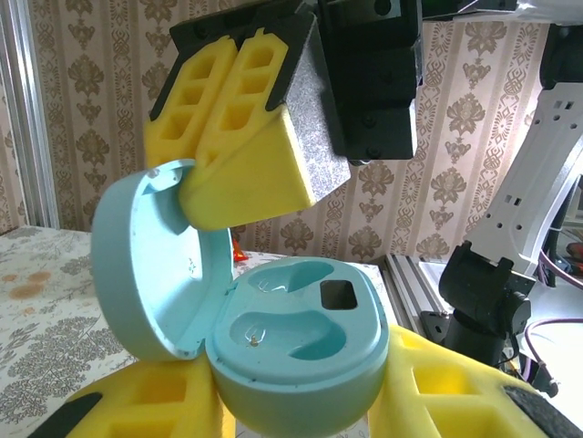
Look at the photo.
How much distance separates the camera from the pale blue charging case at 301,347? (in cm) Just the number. 7.9
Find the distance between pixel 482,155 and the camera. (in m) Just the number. 0.663
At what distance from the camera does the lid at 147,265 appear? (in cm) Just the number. 7.3
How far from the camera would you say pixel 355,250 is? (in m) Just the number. 0.739
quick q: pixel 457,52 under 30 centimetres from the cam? No.
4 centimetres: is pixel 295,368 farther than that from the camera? Yes.
